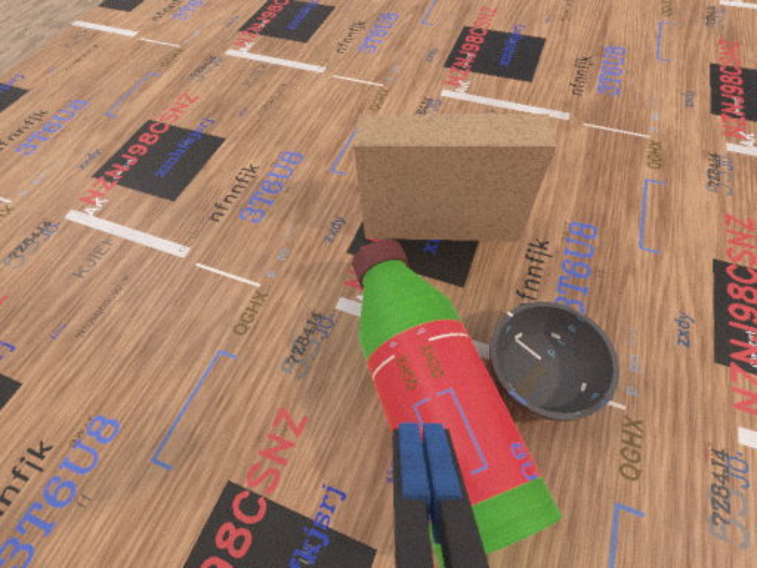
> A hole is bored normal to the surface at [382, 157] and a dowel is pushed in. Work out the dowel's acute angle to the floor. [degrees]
roughly 0°
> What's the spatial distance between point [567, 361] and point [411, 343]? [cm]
roughly 10 cm
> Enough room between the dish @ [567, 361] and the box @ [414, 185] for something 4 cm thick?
yes
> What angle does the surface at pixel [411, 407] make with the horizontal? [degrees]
roughly 38°
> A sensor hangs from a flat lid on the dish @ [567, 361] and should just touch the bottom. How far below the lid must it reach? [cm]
roughly 2 cm
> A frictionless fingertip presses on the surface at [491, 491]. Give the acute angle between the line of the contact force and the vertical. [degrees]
roughly 1°
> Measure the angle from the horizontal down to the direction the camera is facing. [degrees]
roughly 59°
